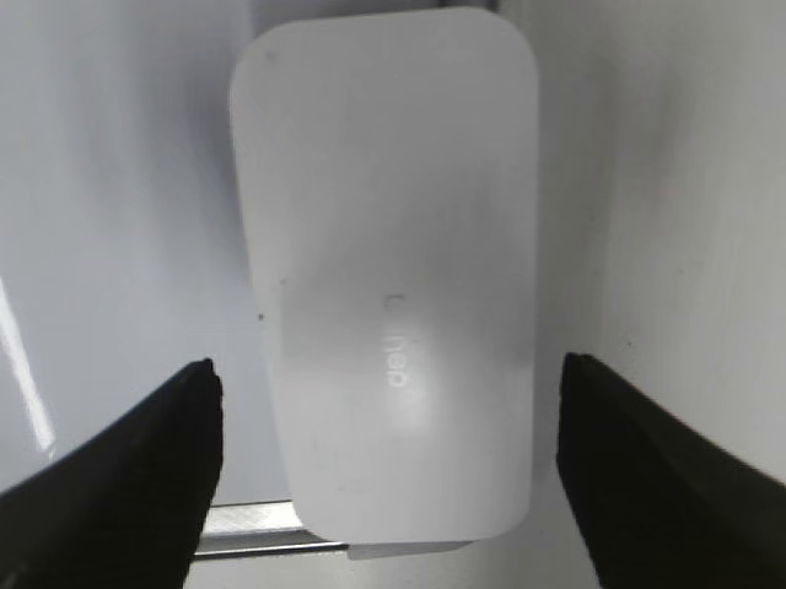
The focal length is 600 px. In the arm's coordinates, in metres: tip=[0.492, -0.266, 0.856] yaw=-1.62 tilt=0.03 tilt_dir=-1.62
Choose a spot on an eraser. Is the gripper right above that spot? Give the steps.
Eraser: at (387, 246)
Where the gripper would land: (385, 347)
Gap right in the image: about 0.001 m
Gap up in the image: about 0.024 m
Image right, in the arm's axes = (cos(yaw), sin(yaw)) = (cos(-1.62), sin(-1.62)) = (-0.049, -0.999)
Image up, in the arm's axes = (-sin(yaw), cos(yaw)) = (0.999, -0.049)
Move = gap right * image right + gap up * image up = 0.001 * (-0.049, -0.999) + 0.024 * (0.999, -0.049) = (0.024, -0.002) m
Target = tip + move = (0.492, -0.266) + (0.024, -0.002) = (0.516, -0.268) m
Length of the move = sqrt(0.024^2 + (-0.002)^2) = 0.024 m
Lined up (within 0.02 m)? 0.024 >= 0.02, so no
